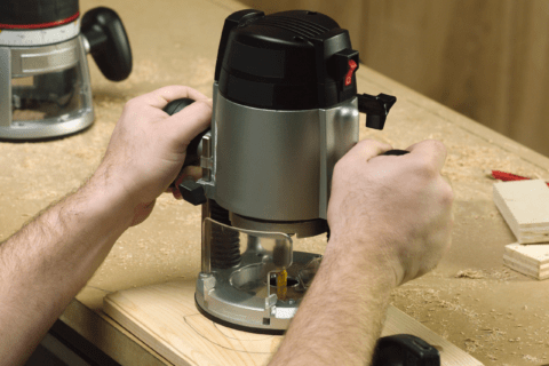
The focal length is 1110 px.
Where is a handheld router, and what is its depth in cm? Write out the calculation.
Position in the image: (272, 160)
Opposite edges: (238, 327), (302, 12)
Apparent size = sqrt((302 - 238)^2 + (327 - 12)^2) = 321 px
Real size ≈ 27.0 cm
Distance from the camera = focal length * real size / apparent size = 1110 * 27.0 / 321 = 93.4 cm
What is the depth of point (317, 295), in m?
0.912
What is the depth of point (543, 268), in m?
1.135
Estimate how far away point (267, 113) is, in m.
0.915
